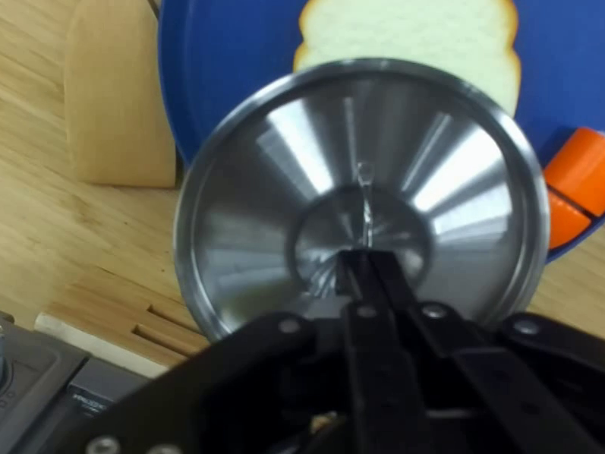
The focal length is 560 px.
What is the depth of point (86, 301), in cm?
31.6
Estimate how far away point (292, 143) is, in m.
0.172
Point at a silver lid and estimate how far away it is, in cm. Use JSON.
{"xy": [453, 181], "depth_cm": 17.3}
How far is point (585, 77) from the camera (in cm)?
26.8
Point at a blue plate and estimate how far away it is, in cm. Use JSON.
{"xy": [234, 29], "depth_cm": 28.5}
